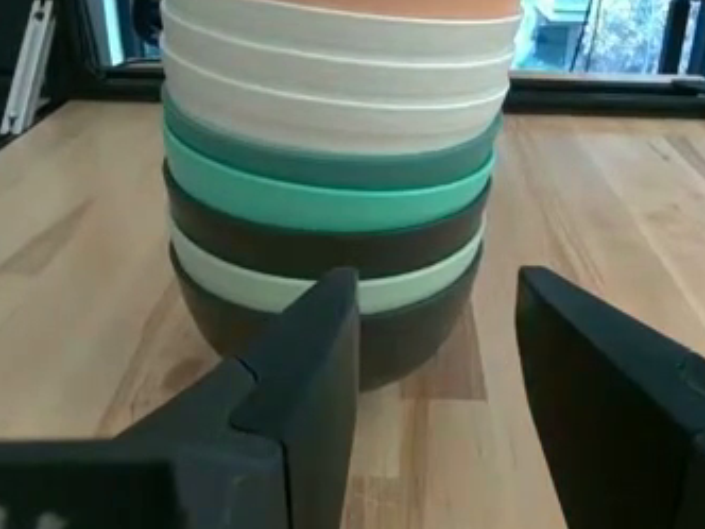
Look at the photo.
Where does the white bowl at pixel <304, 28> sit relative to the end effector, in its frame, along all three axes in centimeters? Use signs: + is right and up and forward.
-3.5, 2.2, 13.4
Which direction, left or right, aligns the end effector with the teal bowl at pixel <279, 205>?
left
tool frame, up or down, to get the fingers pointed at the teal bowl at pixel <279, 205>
down
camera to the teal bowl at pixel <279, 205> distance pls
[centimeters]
25.4
